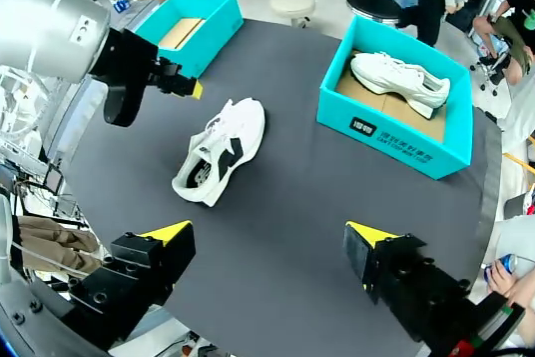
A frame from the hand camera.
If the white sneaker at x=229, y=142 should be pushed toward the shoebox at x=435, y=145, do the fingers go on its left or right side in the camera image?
Left
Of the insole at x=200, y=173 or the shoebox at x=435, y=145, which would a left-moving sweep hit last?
The insole
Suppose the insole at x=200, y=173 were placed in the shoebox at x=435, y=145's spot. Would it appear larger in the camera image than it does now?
Yes
